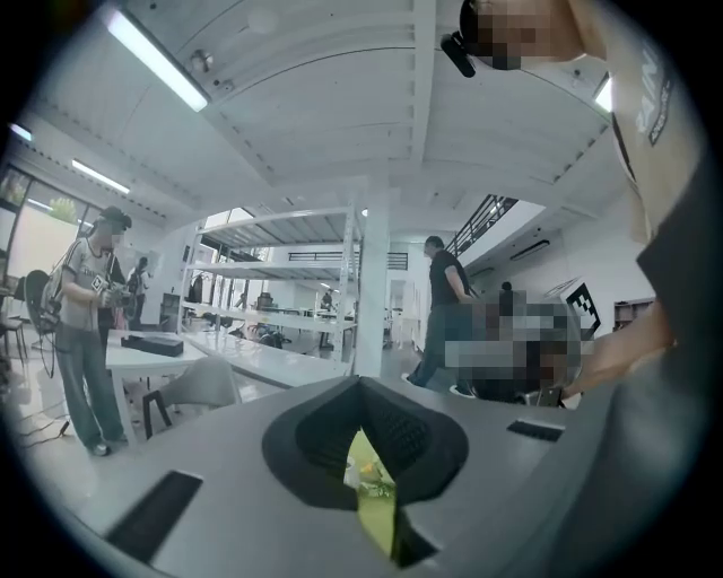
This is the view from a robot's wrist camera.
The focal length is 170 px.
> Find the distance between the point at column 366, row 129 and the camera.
1.37 metres
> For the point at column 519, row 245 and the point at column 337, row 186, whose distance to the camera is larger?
the point at column 519, row 245
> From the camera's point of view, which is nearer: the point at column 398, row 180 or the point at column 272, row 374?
the point at column 272, row 374
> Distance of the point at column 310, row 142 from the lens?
1.55 metres
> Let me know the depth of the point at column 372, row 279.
1.55 metres
